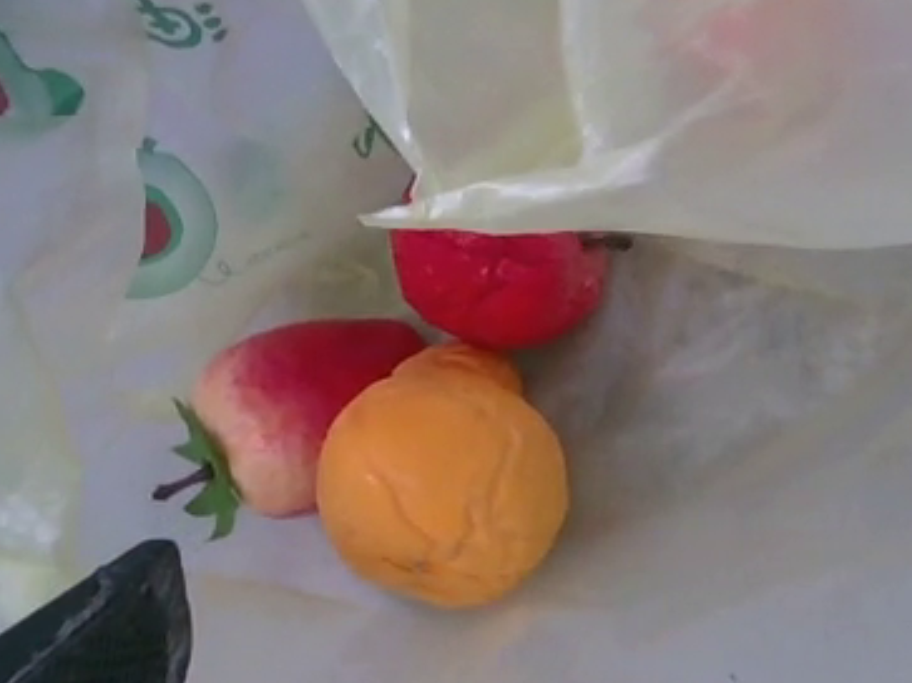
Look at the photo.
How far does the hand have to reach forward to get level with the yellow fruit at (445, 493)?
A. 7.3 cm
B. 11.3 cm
B.
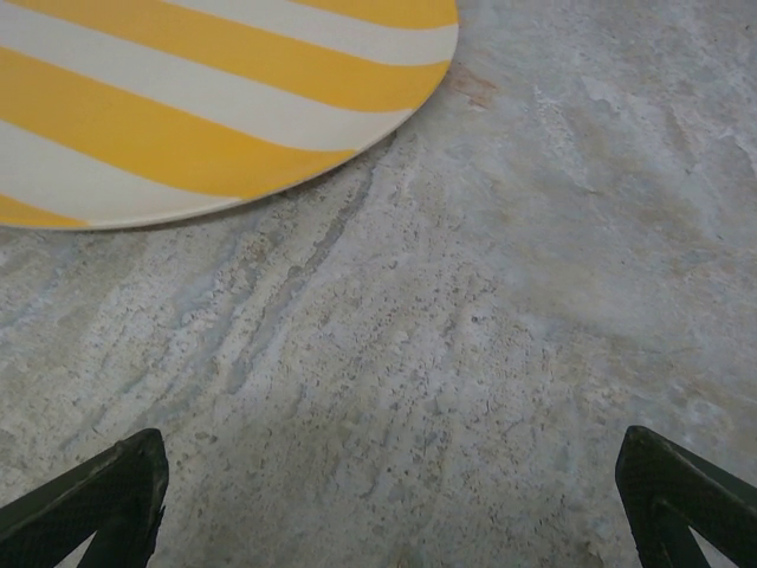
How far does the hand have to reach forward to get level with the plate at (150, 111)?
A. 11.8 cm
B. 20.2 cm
A.
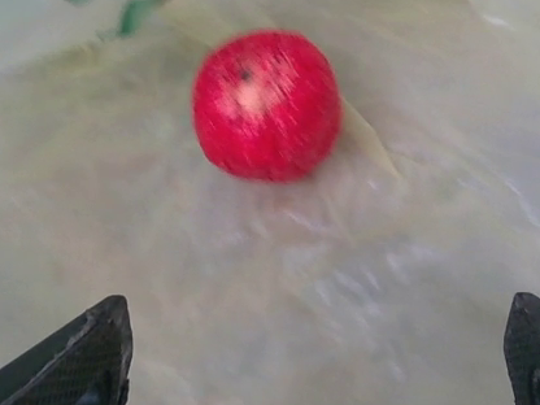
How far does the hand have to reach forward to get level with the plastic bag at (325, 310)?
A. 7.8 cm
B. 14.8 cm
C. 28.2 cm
A.
